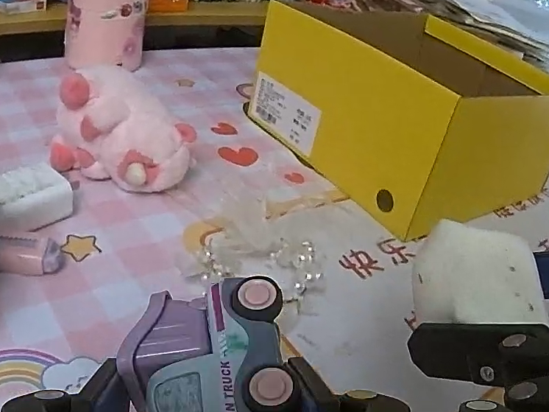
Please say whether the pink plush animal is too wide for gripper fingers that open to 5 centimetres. Yes.
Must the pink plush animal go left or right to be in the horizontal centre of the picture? right
